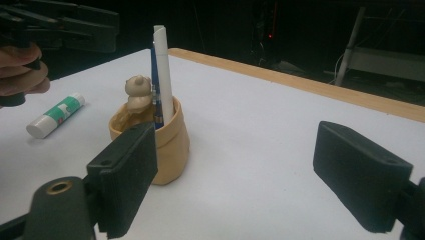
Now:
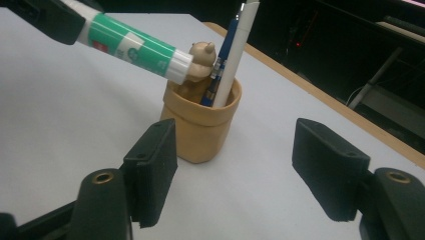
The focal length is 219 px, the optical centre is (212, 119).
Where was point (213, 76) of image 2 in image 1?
[154, 102]
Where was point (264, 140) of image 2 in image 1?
[230, 141]
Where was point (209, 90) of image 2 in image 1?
[157, 115]
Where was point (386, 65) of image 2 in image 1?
[356, 26]
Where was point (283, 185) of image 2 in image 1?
[253, 178]
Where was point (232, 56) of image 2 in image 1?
[162, 79]
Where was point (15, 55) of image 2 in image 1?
out of view
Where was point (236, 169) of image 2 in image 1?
[205, 177]
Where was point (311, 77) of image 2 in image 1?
[293, 61]
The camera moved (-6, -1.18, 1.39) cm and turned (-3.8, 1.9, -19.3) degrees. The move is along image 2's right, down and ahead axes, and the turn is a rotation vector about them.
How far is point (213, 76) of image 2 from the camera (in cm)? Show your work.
Match in image 1: (154, 102)
Lens distortion: small
With the camera's turn undone = (154, 102) rotated by (3.8, -1.9, 19.3) degrees = (157, 67)
Parallax in x = 157 - 213 = -56 px
Pixels from centre = 157 - 212 = -55 px
Depth = (focal length · move right - pixels from centre · move ahead) / parallax = (219 · (-6) - (-55) · 1.39) / (-56) = (-1314 - (-76.45)) / (-56) = -1237.55 / (-56) = 22.1 cm
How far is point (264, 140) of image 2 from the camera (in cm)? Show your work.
Match in image 1: (230, 141)
Lens distortion: small
With the camera's turn undone = (230, 141) rotated by (3.8, -1.9, 19.3) degrees = (217, 130)
Parallax in x = 217 - 264 = -47 px
Pixels from centre = 217 - 212 = 5 px
Depth = (focal length · move right - pixels from centre · move ahead) / parallax = (219 · (-6) - 5 · 1.39) / (-47) = (-1314 - 6.95) / (-47) = -1320.95 / (-47) = 28.1 cm
